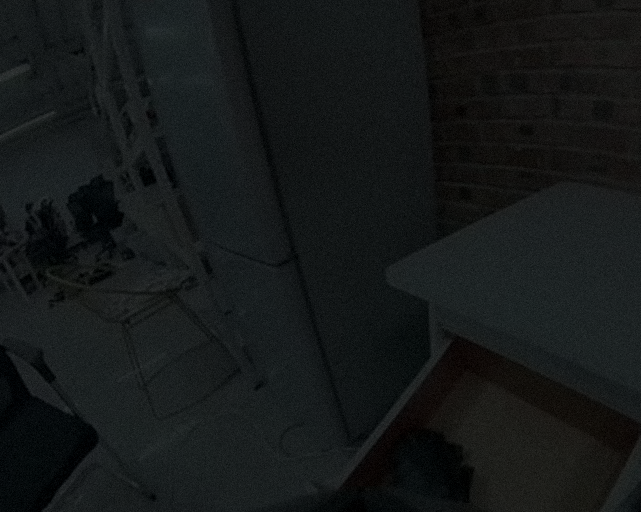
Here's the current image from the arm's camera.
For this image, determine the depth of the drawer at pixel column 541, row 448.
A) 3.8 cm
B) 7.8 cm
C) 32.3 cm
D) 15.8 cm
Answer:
C) 32.3 cm
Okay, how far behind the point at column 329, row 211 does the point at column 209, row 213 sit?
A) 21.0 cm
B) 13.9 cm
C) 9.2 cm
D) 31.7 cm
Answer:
B) 13.9 cm
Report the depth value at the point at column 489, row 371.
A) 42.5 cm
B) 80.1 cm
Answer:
A) 42.5 cm
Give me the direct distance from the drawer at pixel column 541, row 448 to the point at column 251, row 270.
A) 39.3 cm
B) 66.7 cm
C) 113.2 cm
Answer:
B) 66.7 cm
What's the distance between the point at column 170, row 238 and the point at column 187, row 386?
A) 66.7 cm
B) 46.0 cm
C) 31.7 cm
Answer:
A) 66.7 cm
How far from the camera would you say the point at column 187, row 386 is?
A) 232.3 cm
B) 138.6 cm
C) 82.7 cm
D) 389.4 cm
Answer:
B) 138.6 cm
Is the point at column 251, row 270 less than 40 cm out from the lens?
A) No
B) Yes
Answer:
A) No
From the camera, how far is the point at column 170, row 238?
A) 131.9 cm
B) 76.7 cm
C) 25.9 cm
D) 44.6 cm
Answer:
A) 131.9 cm
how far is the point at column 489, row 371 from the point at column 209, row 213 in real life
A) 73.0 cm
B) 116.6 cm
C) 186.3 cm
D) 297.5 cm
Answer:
A) 73.0 cm
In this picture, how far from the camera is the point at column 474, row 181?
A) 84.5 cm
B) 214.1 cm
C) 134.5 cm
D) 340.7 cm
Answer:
A) 84.5 cm
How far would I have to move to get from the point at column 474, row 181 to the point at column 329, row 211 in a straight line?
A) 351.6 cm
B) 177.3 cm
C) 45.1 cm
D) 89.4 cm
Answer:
C) 45.1 cm
